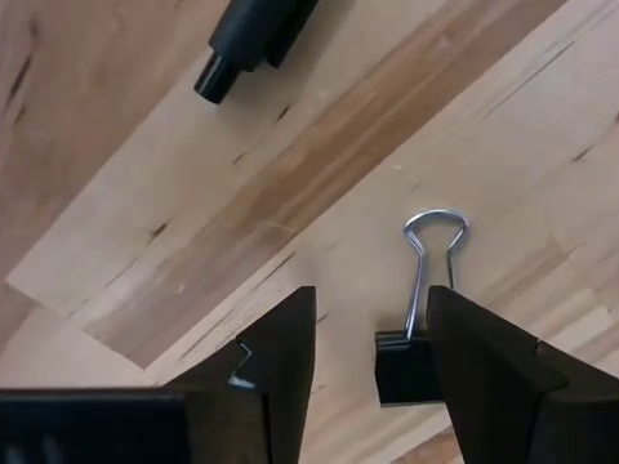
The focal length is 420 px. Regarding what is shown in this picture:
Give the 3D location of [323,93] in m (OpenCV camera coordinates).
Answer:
(0.003, -0.031, 0.093)

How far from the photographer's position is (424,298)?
0.381ft

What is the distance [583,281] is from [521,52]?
0.07 metres

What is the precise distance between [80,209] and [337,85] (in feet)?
0.23

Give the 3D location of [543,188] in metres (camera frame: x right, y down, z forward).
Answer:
(0.060, -0.011, 0.102)

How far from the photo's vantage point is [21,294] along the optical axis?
0.12 metres

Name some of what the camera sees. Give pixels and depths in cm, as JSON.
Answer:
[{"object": "small black binder clip", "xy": [397, 369], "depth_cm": 11.6}]

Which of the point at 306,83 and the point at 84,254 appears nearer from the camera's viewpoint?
the point at 306,83

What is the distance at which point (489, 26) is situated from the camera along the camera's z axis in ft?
0.28

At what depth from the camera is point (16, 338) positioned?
0.12 metres

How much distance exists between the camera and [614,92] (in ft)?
0.30

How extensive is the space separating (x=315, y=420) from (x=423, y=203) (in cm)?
8.4

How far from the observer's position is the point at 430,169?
0.10 m

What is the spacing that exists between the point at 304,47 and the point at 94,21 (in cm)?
4.3

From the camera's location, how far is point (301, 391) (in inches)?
3.22

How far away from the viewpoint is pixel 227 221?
10.8cm

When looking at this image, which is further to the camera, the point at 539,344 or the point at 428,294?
the point at 428,294

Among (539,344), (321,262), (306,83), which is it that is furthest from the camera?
(321,262)
